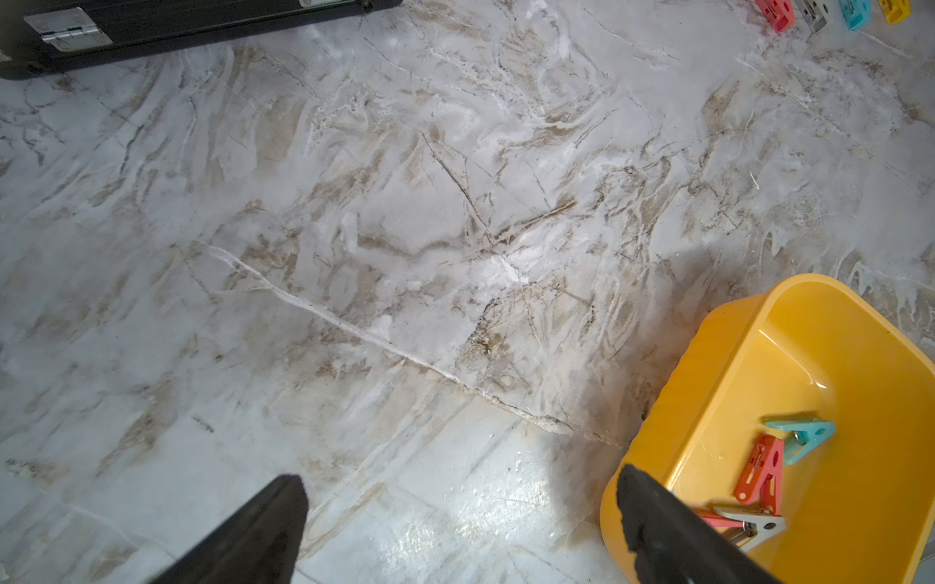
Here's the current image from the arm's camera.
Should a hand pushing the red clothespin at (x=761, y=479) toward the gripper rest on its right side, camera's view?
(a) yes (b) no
a
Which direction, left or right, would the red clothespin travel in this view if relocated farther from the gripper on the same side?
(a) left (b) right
b
